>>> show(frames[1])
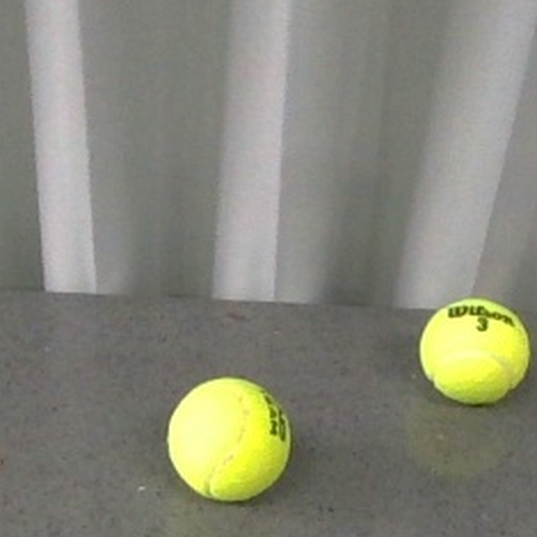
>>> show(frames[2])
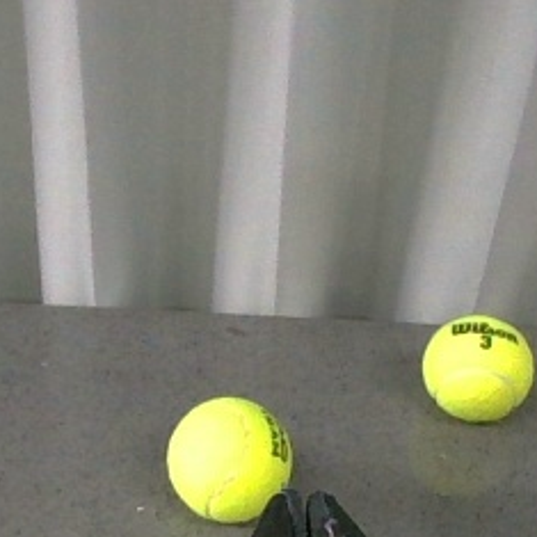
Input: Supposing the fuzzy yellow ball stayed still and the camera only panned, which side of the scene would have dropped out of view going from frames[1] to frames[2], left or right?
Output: right
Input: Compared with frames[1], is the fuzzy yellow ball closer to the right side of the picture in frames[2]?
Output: yes
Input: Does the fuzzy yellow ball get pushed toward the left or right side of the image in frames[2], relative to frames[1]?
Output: right
